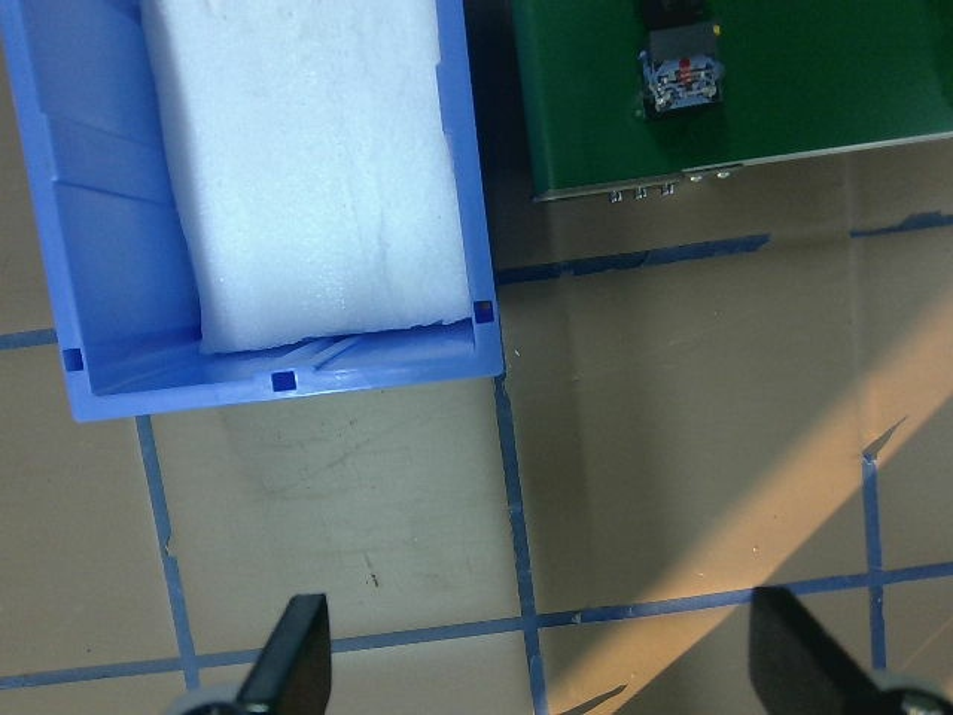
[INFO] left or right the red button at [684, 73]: right
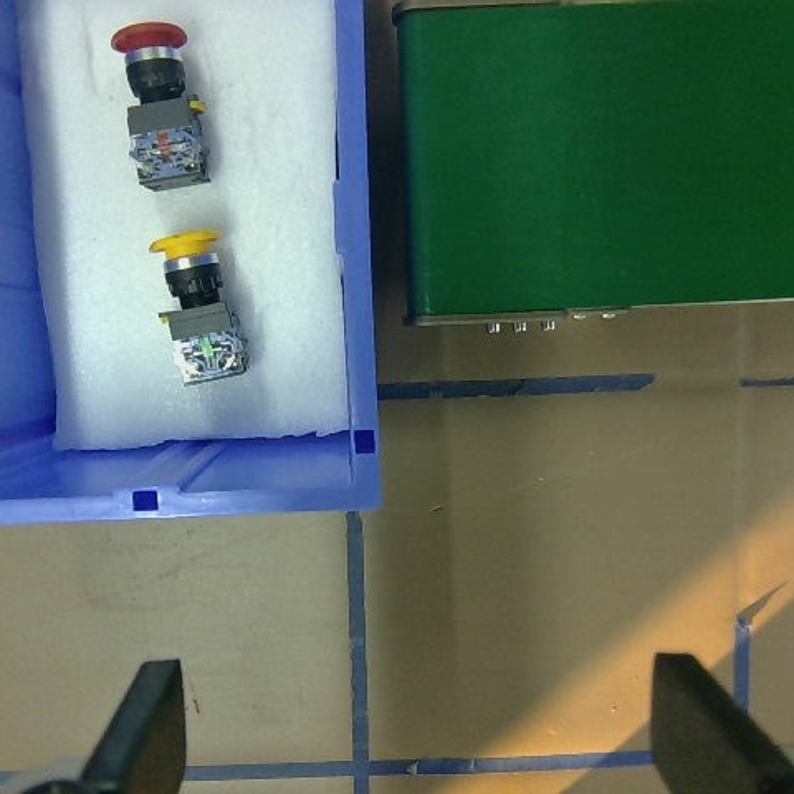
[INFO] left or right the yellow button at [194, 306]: left
